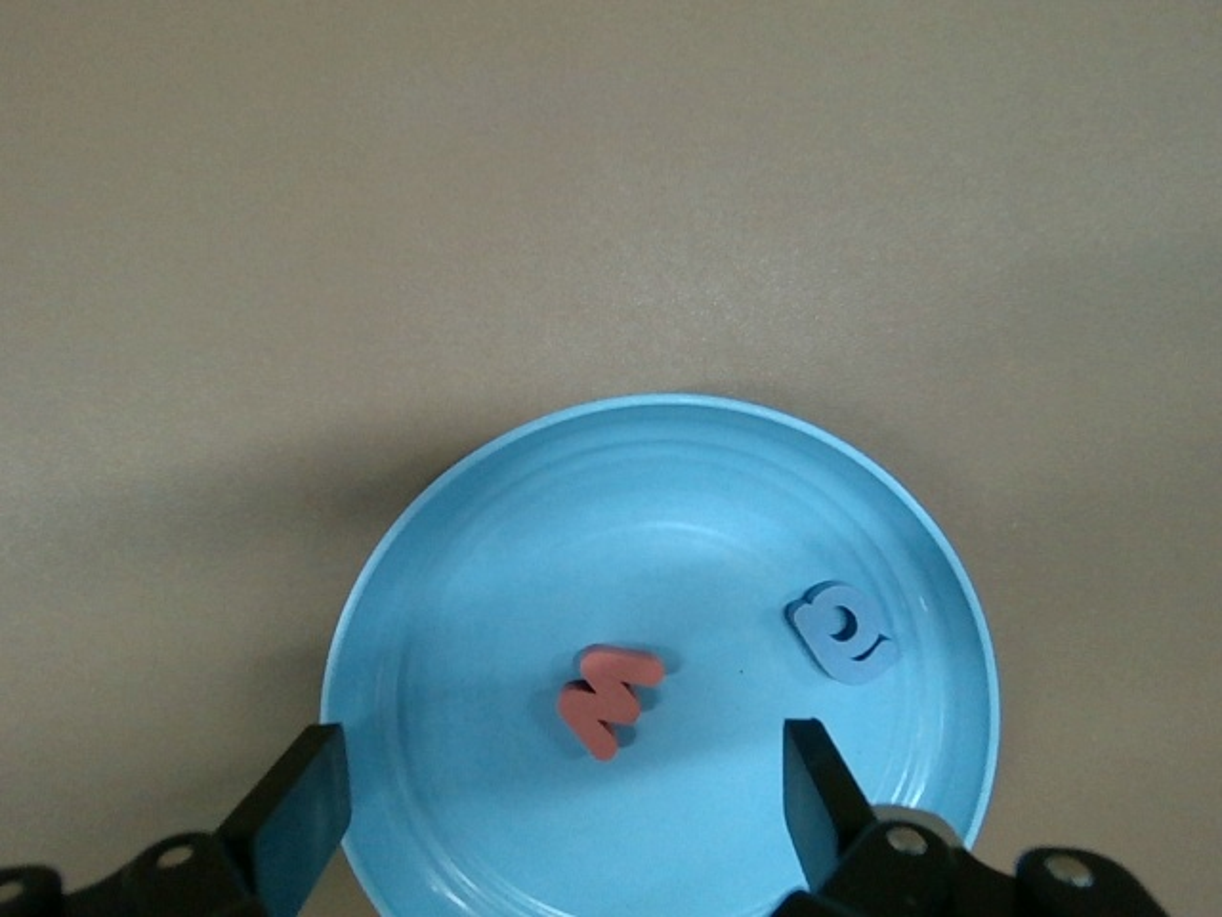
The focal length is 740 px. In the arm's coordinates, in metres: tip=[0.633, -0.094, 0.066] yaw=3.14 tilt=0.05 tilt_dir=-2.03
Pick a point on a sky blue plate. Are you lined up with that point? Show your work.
Sky blue plate: at (659, 524)
Going straight down, the gripper lands at: (573, 638)
Gap right in the image ≈ 0.027 m
Gap up in the image ≈ 0.035 m
Image right, in the arm's axes = (cos(yaw), sin(yaw)) = (cos(3.14), sin(3.14)) = (-1.000, 0.002)
Image up, in the arm's axes = (-sin(yaw), cos(yaw)) = (-0.002, -1.000)
Move = gap right × image right + gap up × image up = 0.027 × (-1.000, 0.002) + 0.035 × (-0.002, -1.000) = (-0.027, -0.035) m
Goal = tip + move = (0.633, -0.094) + (-0.027, -0.035) = (0.606, -0.129) m
Distance to move = √((-0.027)² + (-0.035)²) = 0.044 m
Lined up (within 0.02 m)? 0.044 ≥ 0.02, so no
